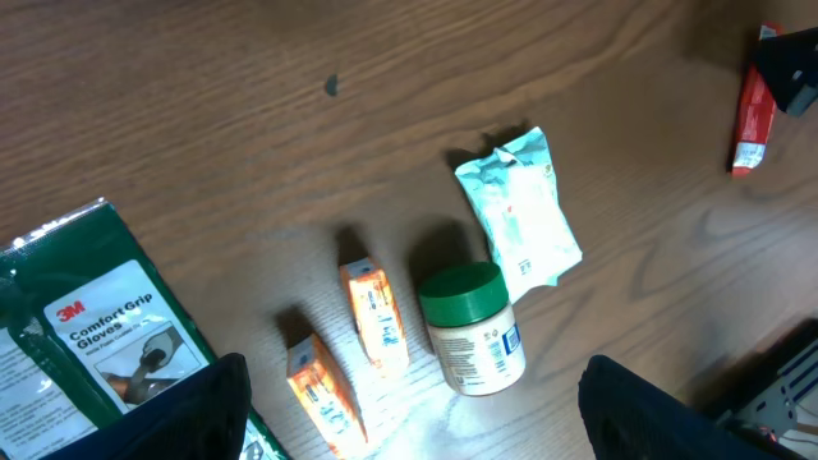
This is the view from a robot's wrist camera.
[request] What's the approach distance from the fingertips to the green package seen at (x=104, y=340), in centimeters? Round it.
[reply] 14 centimeters
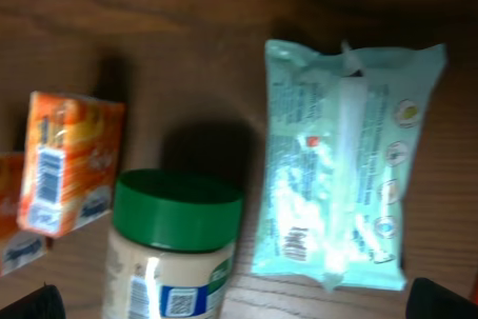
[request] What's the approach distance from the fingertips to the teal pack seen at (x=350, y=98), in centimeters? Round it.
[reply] 9 centimeters
